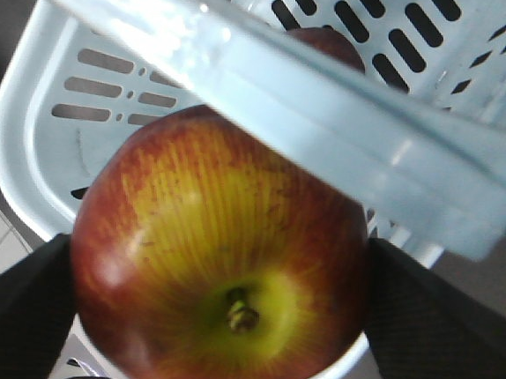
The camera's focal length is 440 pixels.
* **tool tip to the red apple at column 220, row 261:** 0.031 meters
